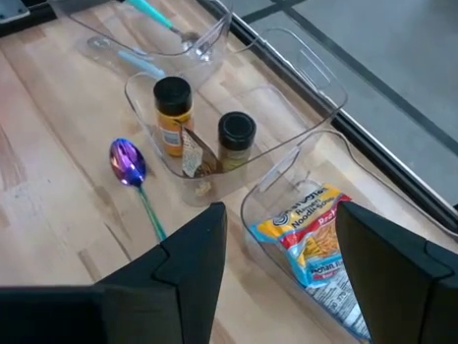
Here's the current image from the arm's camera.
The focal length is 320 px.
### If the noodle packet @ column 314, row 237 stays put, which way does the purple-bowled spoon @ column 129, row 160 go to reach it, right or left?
right

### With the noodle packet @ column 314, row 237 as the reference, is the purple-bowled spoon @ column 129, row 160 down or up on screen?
up

